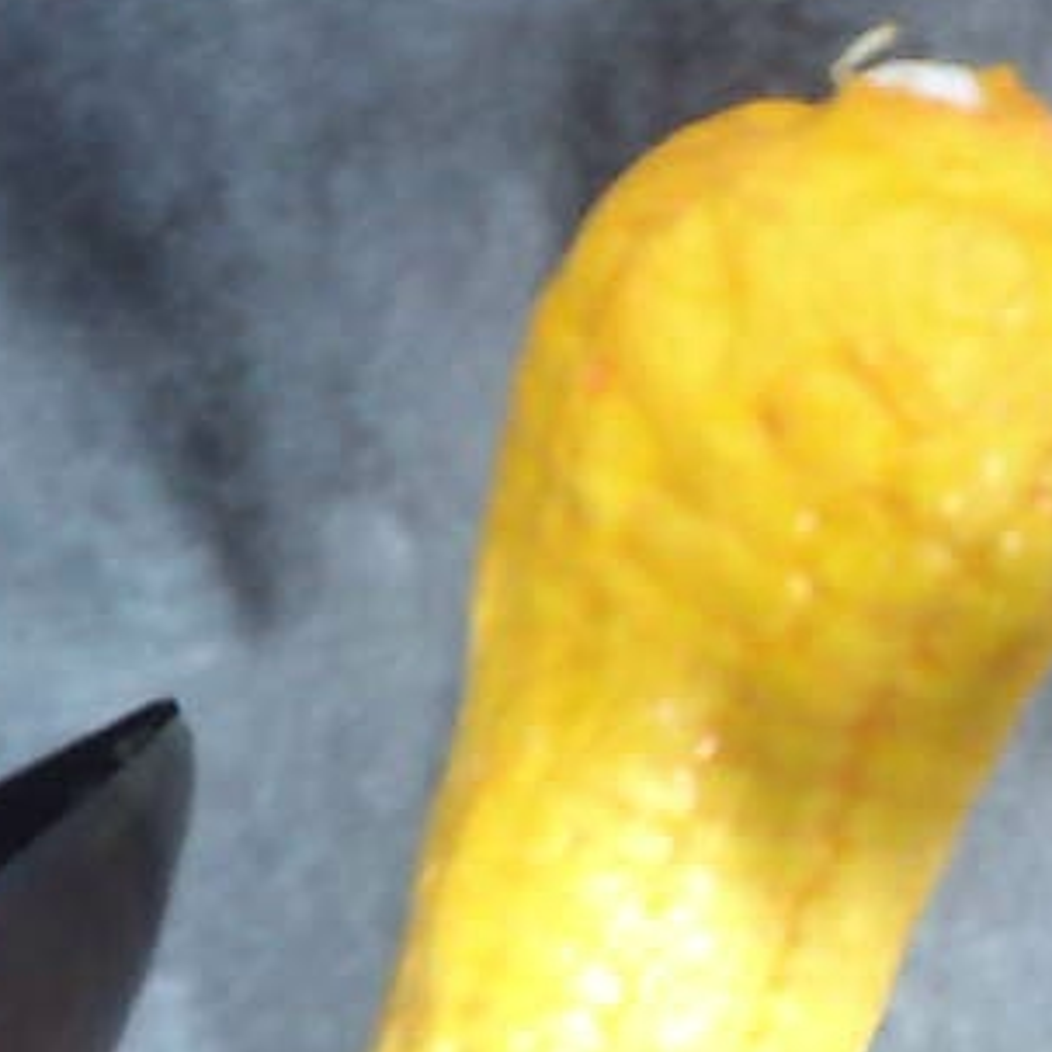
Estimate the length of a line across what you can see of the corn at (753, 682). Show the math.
Actual size ~ 3.9 cm
Edge pixels: (471, 616), (1005, 742)
Size in the image = sqrt((1005 - 471)**2 + (742 - 616)**2) = 549 px
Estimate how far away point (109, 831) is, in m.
0.109
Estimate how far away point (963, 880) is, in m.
0.146
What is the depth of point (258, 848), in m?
0.153
